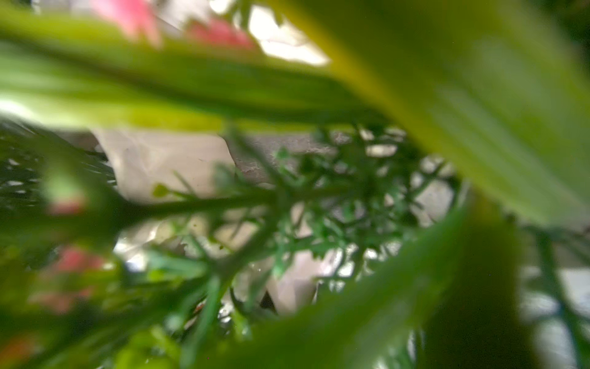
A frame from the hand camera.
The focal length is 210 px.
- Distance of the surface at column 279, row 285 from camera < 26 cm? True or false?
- True
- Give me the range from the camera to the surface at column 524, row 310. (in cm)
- About 6.4 cm
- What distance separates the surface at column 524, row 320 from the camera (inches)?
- About 2.5 in
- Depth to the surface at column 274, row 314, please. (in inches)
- About 3.0 in
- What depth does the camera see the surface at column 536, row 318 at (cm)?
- About 6.3 cm
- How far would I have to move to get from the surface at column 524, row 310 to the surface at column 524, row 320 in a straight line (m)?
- About 0.003 m
